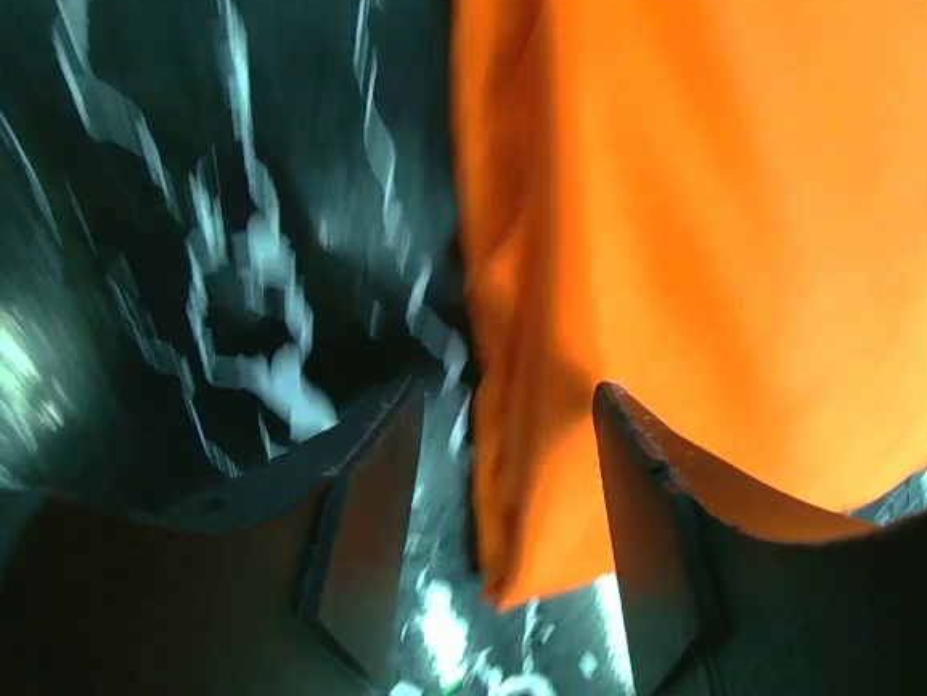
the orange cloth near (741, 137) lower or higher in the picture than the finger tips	Higher
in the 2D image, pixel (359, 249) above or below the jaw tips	Above
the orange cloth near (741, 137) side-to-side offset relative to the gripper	Right 2.4 inches
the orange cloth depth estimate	6.6 inches
